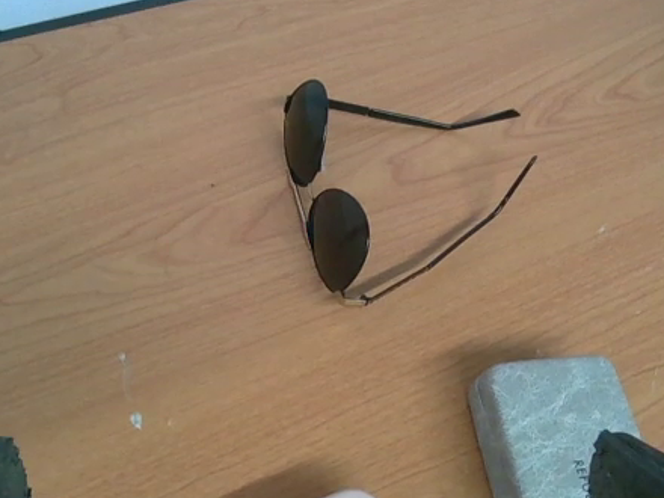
Measured from the camera, the dark sunglasses located at 328,199 is 12.9in away.
Measured from the camera, the grey case located at 554,474 is 10.5in away.
Measured from the camera, the surface at 85,3 is 17.3in away.
Measured from the camera, the surface at 388,397 is 12.2in away.
Measured from the camera, the surface at 661,11 is 19.8in away.
Measured from the camera, the surface at 267,379 is 12.0in away.
From where the picture was taken, the surface at 518,337 is about 13.3in away.
From the lens, the surface at 432,332 is about 13.0in away.
